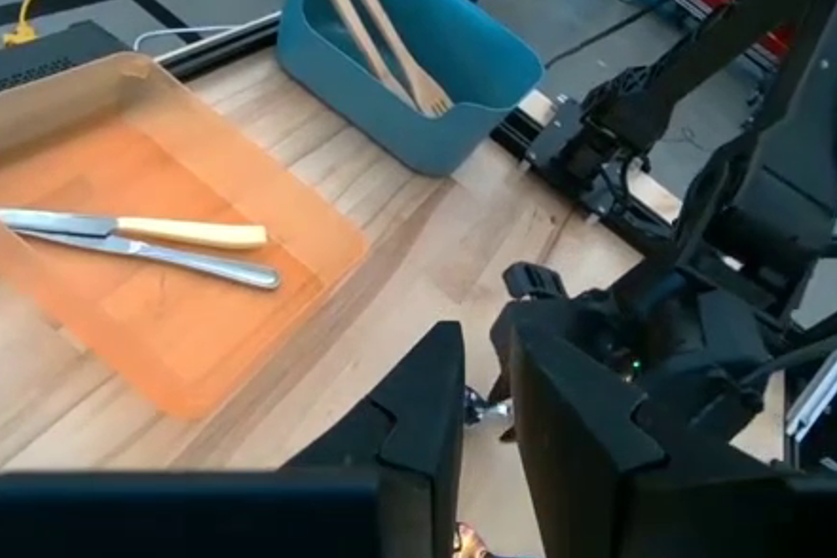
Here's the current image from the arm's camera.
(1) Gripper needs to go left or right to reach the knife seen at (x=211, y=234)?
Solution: left
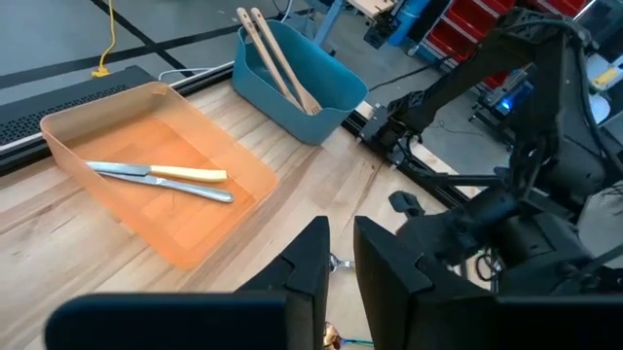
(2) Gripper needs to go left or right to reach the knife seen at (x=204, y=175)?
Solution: left
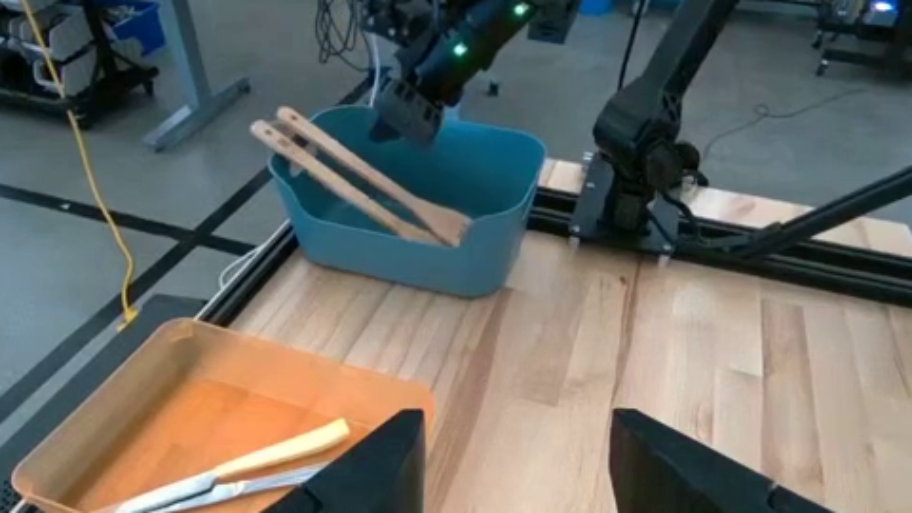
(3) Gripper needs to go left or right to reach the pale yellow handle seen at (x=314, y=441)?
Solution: left
